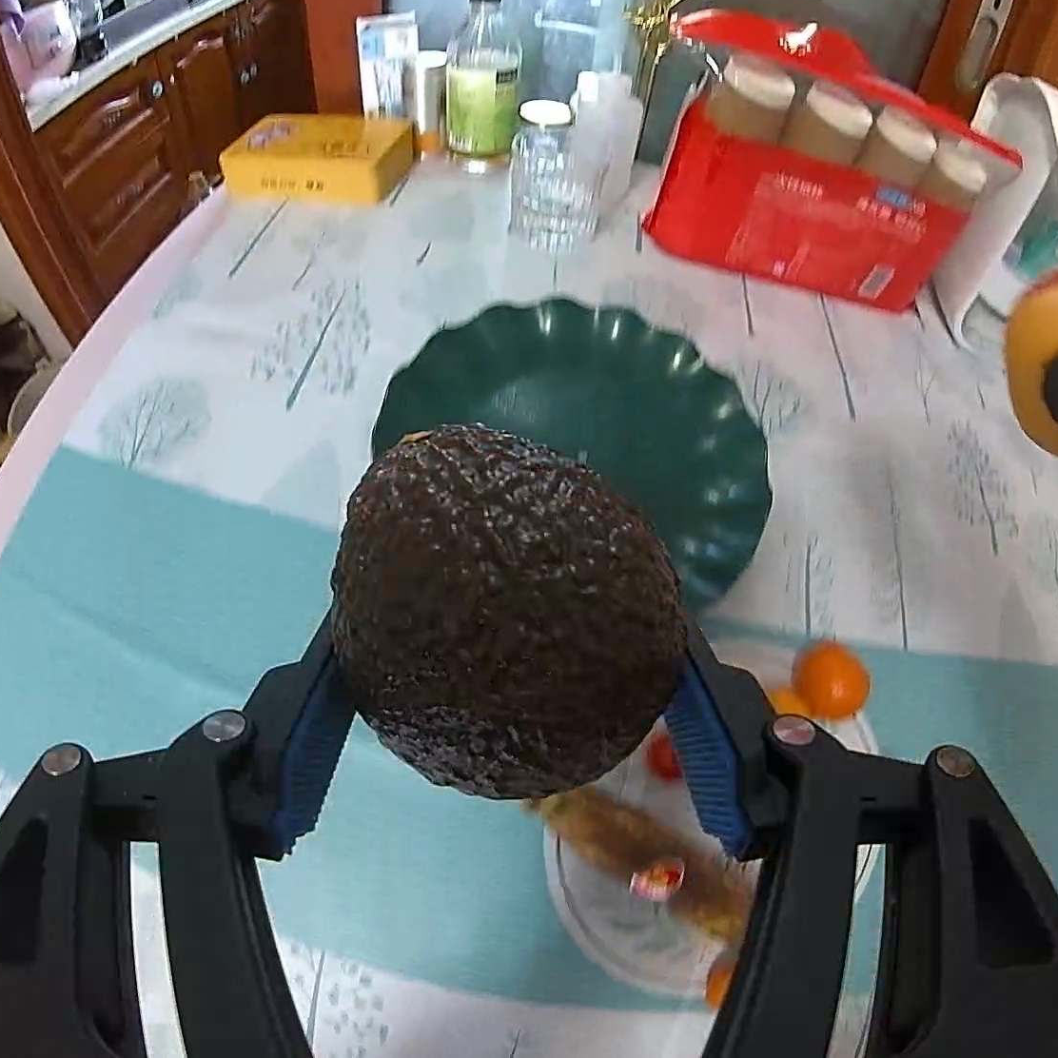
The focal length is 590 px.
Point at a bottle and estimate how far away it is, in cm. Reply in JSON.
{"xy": [485, 50], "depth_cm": 44.6}
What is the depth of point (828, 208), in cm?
38.4
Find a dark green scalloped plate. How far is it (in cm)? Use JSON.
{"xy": [607, 390], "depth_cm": 38.4}
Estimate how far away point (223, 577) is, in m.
0.308
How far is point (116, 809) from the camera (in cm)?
6.0
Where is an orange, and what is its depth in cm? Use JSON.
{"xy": [829, 677], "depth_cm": 25.8}
